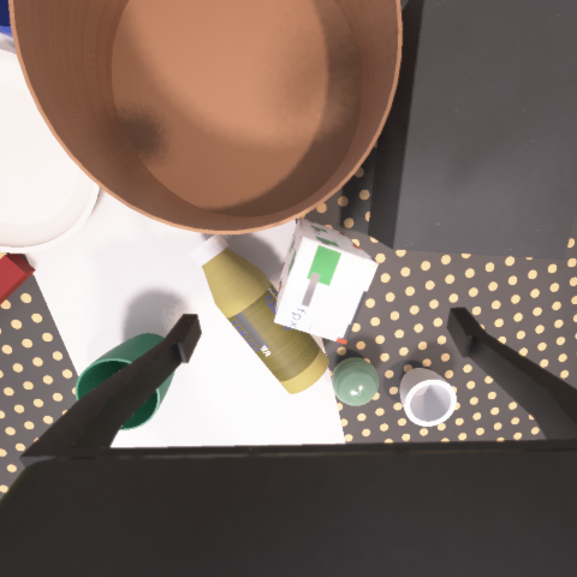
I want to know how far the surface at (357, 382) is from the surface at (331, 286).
15.7cm
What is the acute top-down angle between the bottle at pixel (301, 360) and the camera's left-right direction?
54°
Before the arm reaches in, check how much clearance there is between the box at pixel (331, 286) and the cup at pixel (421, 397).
11.8cm
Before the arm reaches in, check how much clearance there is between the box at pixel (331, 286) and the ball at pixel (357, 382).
7.4cm
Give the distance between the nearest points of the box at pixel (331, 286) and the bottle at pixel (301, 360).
1.3cm
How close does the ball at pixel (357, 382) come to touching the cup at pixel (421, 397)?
2.3cm
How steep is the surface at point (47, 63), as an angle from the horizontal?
90°
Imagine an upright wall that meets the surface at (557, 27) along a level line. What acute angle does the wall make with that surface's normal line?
0°
